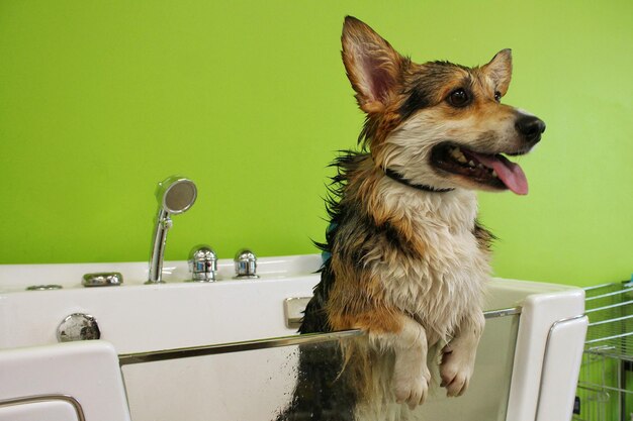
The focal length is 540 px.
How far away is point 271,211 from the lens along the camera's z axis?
150 cm

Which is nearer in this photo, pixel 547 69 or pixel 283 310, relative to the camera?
pixel 283 310

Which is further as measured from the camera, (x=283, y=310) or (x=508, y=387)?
(x=283, y=310)

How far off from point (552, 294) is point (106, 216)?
1.01 metres

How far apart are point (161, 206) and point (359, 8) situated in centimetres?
89

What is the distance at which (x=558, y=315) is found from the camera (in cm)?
86

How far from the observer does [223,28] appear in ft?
4.75

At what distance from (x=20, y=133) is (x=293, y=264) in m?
0.72

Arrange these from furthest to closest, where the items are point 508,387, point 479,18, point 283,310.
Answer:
point 479,18, point 283,310, point 508,387

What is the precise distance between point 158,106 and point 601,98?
173 centimetres

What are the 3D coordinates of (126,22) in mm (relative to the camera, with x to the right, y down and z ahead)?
(-470, -466, 1339)

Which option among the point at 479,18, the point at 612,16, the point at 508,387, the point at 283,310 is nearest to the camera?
the point at 508,387

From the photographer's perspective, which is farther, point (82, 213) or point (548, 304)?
point (82, 213)

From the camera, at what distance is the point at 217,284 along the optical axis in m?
1.24

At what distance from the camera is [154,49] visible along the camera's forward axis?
1.37 meters

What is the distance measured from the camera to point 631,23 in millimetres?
2275

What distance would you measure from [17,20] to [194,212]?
1.96 ft

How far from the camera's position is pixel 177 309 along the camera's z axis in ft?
3.95

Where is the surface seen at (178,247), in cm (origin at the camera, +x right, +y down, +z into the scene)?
(-36, 10, 140)

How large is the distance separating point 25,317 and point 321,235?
77 cm

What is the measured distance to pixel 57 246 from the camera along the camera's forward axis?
1.27m

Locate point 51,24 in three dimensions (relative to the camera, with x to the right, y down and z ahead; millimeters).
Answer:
(-622, -436, 1266)

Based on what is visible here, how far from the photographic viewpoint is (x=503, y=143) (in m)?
0.64
